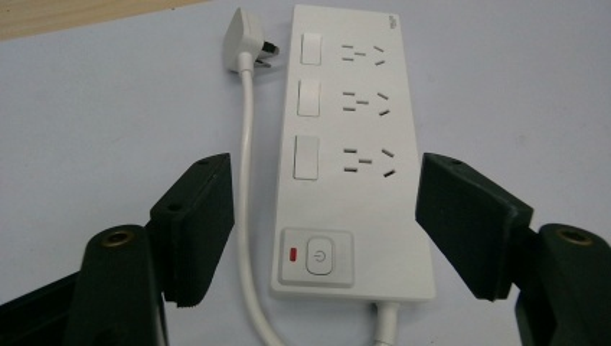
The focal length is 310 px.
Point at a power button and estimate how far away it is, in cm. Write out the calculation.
Location: (319, 254)
Opposite edges: (319, 238), (319, 274)
Apparent size = 274 − 238 = 36 px
Actual size ≈ 1.8 cm
Distance = focal length × actual size ÷ apparent size = 310 × 1.8 ÷ 36 = 15.5 cm
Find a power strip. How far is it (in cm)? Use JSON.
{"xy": [353, 152], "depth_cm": 19.0}
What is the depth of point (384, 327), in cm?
16.0
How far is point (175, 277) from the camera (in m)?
0.072
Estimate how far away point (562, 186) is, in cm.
21.7
